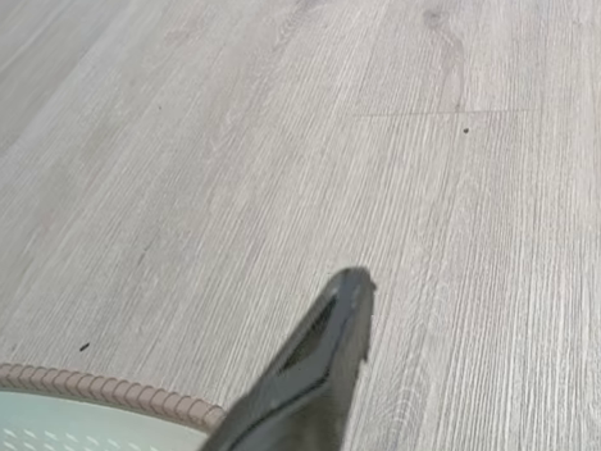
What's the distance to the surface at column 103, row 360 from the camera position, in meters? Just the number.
0.552
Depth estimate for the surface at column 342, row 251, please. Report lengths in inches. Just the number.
20.9
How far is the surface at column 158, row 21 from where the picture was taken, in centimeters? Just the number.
87.3
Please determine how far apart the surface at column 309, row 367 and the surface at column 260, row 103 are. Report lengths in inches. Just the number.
24.2
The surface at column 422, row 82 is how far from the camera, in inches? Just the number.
24.7
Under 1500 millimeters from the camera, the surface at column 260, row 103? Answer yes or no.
Yes
